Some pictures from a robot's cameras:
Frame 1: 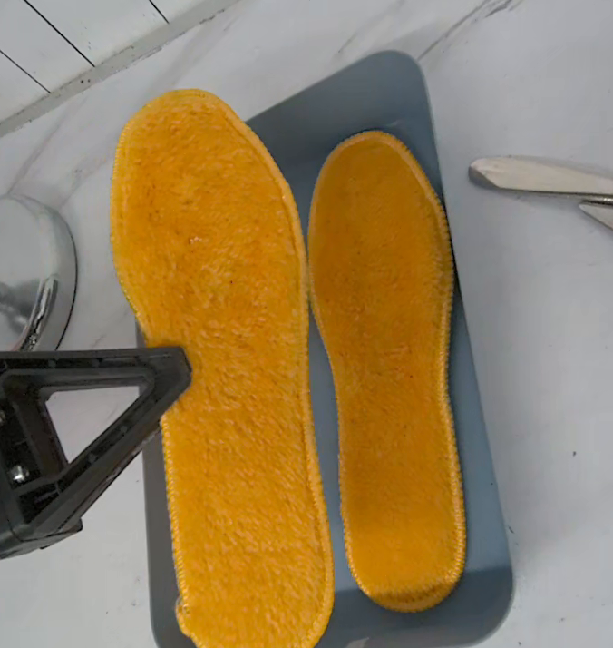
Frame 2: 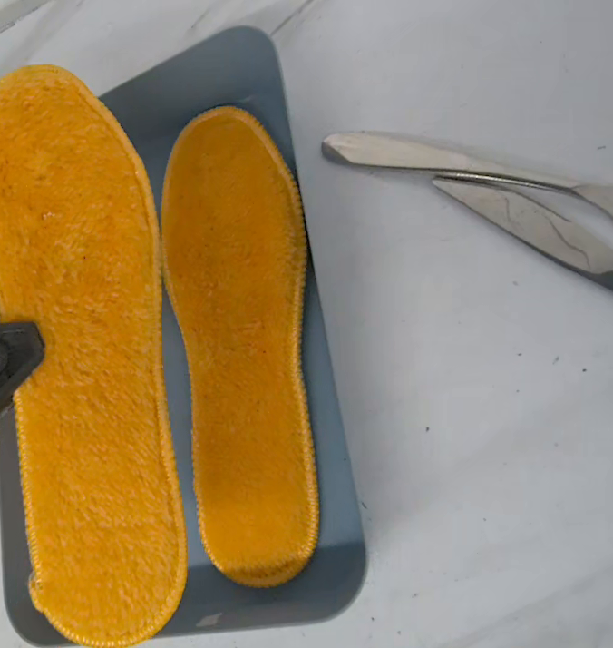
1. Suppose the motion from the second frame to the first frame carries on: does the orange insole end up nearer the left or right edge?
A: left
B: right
B
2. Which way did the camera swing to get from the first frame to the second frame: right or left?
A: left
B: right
B
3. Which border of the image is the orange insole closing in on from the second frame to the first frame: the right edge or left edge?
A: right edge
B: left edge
A
